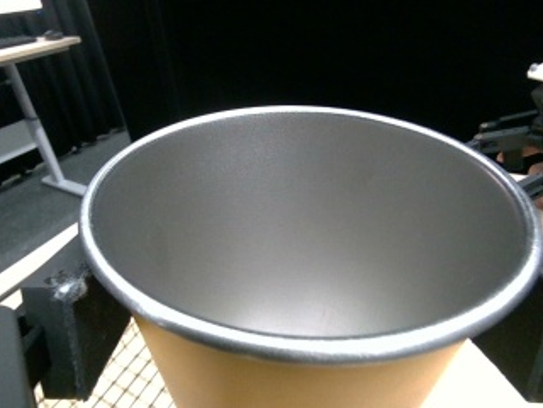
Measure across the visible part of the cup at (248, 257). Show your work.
True size ≈ 6.7 cm
Endpoints: (89, 257), (540, 257)
Size in the image = 540 − 89 = 451 px
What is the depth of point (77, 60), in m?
2.243
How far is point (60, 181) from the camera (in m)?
1.971
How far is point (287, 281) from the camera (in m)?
0.132
